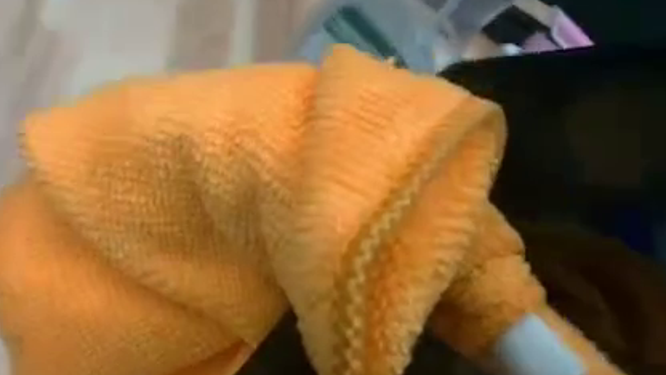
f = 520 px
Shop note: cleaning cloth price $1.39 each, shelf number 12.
Verify: point column 180, row 217 has smaller depth from the camera than point column 140, row 52. yes
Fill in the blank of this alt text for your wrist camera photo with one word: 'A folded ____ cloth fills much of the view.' Orange
How much distance separates the camera from the orange microfiber cloth at column 248, row 233? Answer in cm. Number only. 9.6
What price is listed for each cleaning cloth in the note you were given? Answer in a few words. $1.39 each
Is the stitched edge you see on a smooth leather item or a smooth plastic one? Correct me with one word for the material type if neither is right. Fabric
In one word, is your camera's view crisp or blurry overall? Blurry
